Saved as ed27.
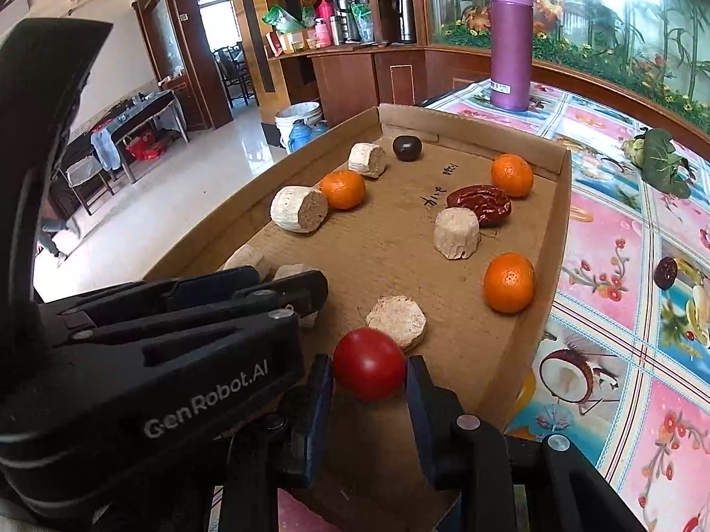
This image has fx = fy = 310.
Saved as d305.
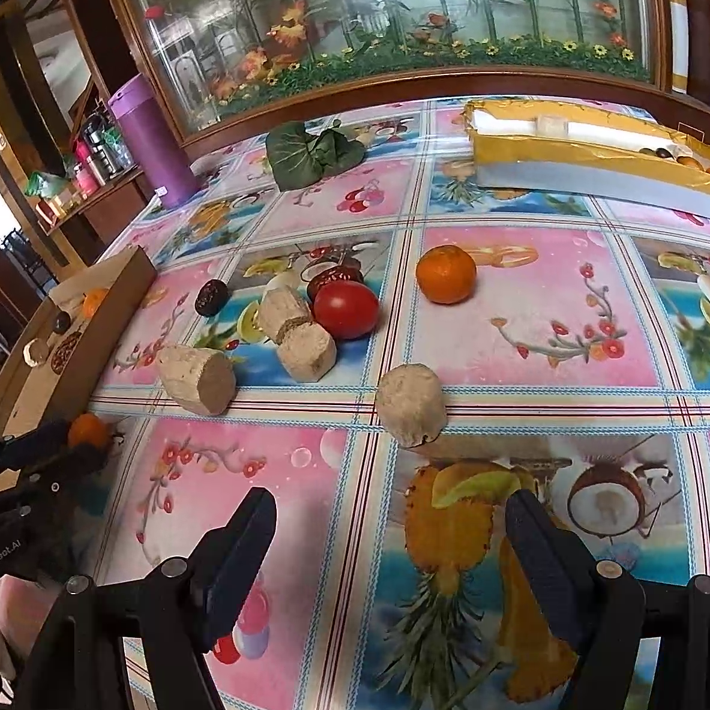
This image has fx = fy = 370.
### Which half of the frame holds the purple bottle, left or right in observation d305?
left

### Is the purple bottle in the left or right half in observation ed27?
right

